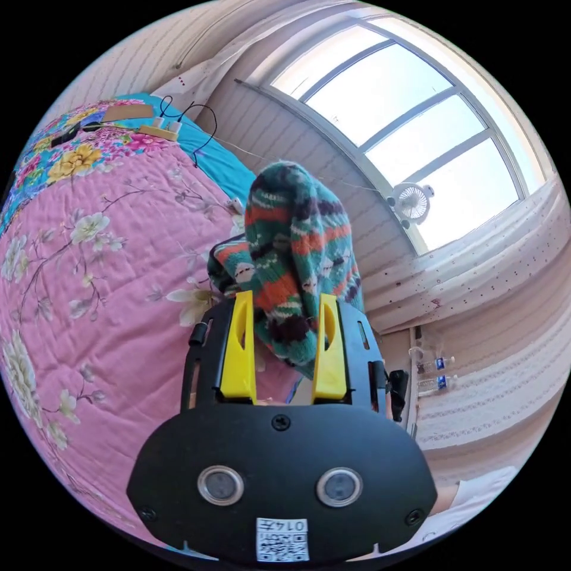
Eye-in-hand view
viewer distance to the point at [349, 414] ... 4.7 cm
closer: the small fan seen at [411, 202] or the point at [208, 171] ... the point at [208, 171]
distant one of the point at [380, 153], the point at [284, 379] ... the point at [380, 153]
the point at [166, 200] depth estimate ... 32.2 cm
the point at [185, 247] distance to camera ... 32.5 cm
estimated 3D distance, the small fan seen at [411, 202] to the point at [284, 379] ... 118.3 cm
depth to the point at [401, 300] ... 101.2 cm
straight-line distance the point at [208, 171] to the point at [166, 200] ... 23.2 cm
